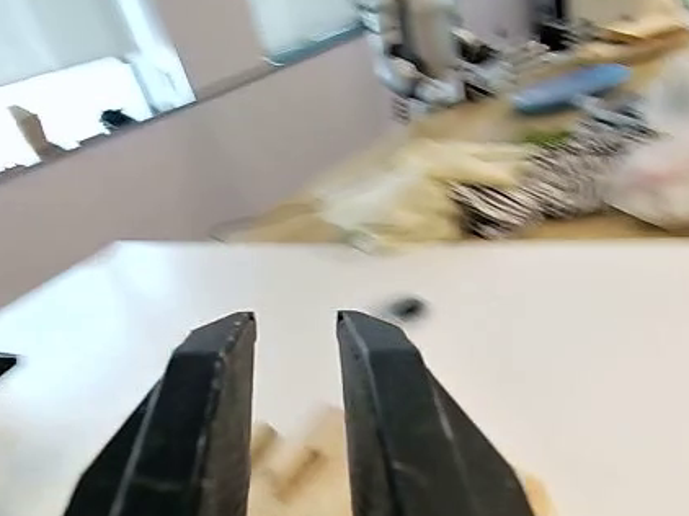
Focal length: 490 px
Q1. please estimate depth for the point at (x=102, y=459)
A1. The range from the camera to the point at (x=102, y=459) is 5.8 centimeters.

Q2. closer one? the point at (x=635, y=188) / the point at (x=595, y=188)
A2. Between the point at (x=635, y=188) and the point at (x=595, y=188), the one closer to the camera is the point at (x=635, y=188).

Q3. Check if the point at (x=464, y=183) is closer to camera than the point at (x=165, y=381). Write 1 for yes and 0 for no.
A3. 0

